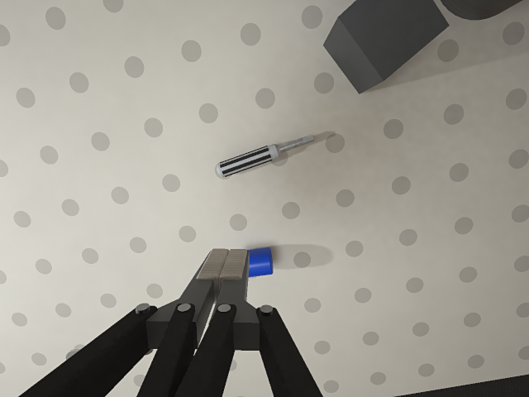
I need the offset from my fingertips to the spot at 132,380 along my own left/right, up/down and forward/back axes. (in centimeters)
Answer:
left by 14.8, then down by 22.4, then forward by 12.9
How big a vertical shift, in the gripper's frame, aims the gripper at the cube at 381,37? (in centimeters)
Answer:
up by 14.1
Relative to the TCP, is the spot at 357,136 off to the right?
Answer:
Yes.
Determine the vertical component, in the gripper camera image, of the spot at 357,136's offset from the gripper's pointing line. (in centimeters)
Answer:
up by 7.3
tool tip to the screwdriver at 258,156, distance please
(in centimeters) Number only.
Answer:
12.5
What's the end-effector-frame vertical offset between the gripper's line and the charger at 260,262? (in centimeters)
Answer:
down by 4.8
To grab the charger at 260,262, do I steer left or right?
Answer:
right
